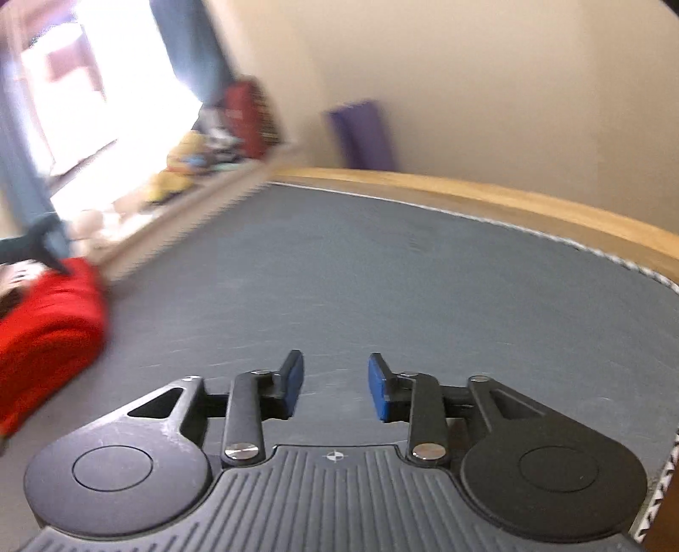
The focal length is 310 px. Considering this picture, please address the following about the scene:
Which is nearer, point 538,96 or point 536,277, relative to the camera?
point 536,277

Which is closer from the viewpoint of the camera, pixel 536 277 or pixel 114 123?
pixel 536 277

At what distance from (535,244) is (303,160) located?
3.830ft

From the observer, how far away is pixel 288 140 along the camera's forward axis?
136.4 centimetres

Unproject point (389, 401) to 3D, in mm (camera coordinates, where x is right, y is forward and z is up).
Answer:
(16, 88, -33)

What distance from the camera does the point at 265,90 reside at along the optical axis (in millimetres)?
1221

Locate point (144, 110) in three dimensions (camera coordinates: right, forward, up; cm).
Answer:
(-115.0, 145.9, 106.3)

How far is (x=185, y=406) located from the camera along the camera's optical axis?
71 mm

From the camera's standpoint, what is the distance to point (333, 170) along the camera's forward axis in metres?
1.067

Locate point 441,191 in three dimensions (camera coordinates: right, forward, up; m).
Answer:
(0.231, 0.643, 0.206)

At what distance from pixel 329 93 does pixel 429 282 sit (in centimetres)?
116.1

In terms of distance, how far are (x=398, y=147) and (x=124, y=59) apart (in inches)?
70.56

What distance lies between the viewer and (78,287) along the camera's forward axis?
71.4cm

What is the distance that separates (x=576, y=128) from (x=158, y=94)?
80.96 inches

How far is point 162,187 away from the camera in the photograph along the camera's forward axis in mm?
1265

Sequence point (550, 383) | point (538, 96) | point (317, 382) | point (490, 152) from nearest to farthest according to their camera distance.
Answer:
point (550, 383) → point (317, 382) → point (538, 96) → point (490, 152)

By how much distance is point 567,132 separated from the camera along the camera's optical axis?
61.4 cm

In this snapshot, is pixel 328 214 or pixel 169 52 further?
pixel 169 52

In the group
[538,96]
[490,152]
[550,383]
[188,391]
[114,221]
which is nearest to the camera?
[188,391]

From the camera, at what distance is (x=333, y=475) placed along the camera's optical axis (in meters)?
0.053

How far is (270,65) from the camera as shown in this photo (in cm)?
117.6

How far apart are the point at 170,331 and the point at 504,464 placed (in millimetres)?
701

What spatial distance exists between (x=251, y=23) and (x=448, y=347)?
154.7 centimetres
